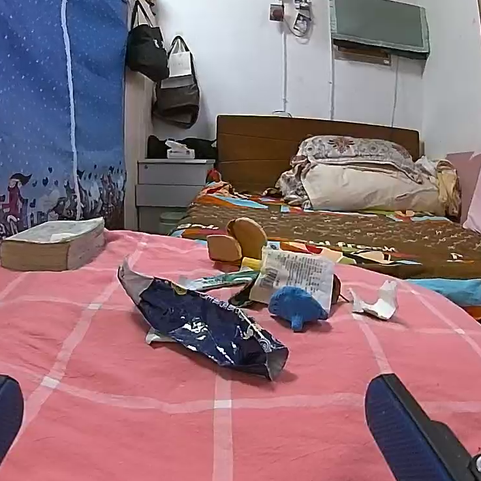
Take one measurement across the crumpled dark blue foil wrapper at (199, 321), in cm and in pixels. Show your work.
Real span ≈ 3.9 cm
Opposite edges: (186, 349), (211, 297)
Apparent span = sqrt((211 - 186)^2 + (349 - 297)^2) = 58 px
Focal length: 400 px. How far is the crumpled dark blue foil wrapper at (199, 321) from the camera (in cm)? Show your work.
Distance from the camera = focal length * real span / apparent span = 400 * 3.9 / 58 = 26.9 cm
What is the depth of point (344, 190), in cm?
198.7
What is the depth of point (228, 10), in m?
2.42
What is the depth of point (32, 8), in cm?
96.0
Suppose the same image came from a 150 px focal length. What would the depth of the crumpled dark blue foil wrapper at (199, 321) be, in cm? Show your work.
Distance from the camera = focal length * real span / apparent span = 150 * 3.9 / 58 = 10.1 cm
